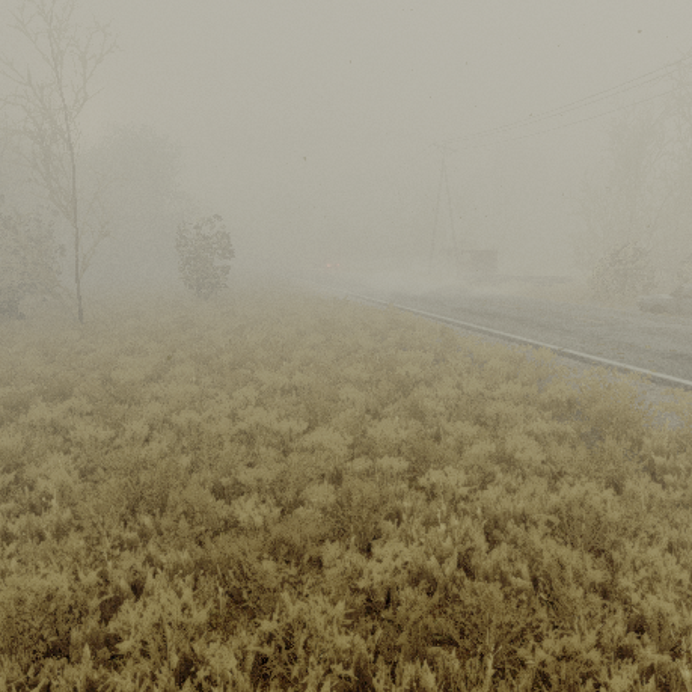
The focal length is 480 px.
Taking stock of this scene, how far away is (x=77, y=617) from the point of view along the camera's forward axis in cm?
437

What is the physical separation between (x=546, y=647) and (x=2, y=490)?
692 cm

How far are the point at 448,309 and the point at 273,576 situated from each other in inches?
690

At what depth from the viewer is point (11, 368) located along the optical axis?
13.0m

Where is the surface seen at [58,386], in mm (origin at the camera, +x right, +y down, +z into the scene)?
(-5965, 805, 10438)

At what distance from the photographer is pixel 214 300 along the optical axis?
25472 millimetres

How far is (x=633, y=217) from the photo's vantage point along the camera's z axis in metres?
24.5

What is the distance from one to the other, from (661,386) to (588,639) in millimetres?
8014

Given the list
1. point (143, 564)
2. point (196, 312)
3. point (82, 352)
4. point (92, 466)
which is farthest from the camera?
point (196, 312)

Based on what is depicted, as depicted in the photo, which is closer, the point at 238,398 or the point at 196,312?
the point at 238,398

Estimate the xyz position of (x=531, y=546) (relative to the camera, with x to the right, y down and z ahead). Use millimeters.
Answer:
(1716, 1827, 4516)

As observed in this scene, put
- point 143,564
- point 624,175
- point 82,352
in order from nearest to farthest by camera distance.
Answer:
point 143,564 < point 82,352 < point 624,175

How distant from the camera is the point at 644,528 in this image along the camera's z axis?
492 cm

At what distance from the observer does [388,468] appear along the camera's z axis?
6605mm

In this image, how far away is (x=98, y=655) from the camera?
396 centimetres

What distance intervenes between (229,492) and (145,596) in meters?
2.05

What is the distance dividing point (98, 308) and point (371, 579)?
81.6 feet

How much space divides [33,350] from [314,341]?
8.15 meters

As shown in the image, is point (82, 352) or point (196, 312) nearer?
point (82, 352)

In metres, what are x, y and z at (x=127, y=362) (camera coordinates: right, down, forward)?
(-5.78, 0.39, 13.19)

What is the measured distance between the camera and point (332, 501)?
5.93 m

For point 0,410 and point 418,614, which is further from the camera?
point 0,410
